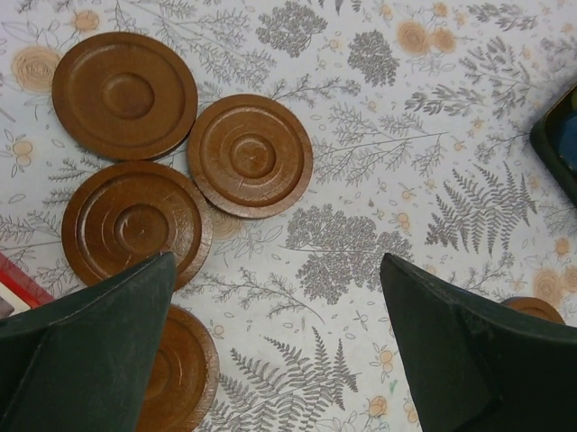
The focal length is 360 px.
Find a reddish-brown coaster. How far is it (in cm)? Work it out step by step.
Location: (124, 96)
Edges: (52, 96), (196, 96)
Size in pixels = 196 - 52 = 144 px
True size ~ 10.8 cm
Distance from the camera = focal length * true size / size in pixels = 360 * 10.8 / 144 = 27.0 cm
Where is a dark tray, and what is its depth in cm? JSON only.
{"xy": [544, 132], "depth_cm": 38.3}
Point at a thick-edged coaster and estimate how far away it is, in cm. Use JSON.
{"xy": [532, 306], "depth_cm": 36.3}
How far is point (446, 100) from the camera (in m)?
0.382
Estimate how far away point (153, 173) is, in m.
0.279
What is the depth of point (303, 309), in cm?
30.9
